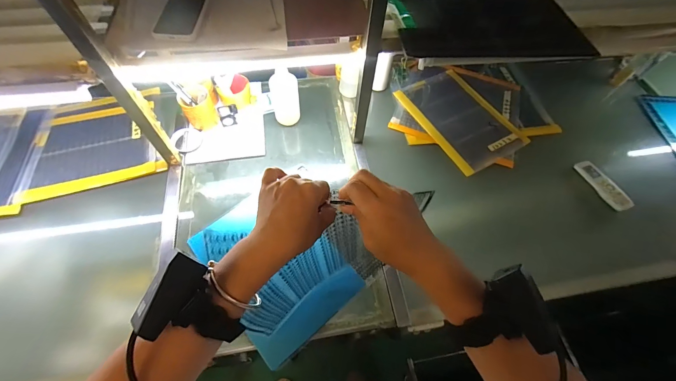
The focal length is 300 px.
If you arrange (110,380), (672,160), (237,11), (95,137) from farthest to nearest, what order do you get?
1. (672,160)
2. (95,137)
3. (237,11)
4. (110,380)

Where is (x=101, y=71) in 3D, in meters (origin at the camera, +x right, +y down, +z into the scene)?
(-0.431, -0.216, 0.541)

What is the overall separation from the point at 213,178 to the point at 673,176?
1.39 meters

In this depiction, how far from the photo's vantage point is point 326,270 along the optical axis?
650mm

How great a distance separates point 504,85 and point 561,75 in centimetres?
32.8

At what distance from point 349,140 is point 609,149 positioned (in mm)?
1153

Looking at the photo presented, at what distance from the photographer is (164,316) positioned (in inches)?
9.83

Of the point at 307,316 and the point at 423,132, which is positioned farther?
the point at 423,132

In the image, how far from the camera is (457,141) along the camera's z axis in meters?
0.87

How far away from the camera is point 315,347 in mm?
1273

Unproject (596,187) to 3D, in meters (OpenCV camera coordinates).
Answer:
(0.707, -0.008, 0.814)

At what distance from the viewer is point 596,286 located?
0.69 meters

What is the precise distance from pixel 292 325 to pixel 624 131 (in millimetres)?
1383

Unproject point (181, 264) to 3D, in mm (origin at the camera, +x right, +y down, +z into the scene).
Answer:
(-136, 65, 260)

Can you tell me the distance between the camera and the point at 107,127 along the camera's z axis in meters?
0.85

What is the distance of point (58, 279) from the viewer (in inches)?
28.46

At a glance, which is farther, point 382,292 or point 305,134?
point 305,134

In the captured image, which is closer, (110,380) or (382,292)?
(110,380)

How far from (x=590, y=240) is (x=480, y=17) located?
2.160ft

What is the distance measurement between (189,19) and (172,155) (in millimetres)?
318

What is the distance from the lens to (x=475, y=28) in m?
0.69

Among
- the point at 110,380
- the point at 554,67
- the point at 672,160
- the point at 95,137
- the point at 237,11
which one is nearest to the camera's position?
the point at 110,380

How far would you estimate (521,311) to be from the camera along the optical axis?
265 mm
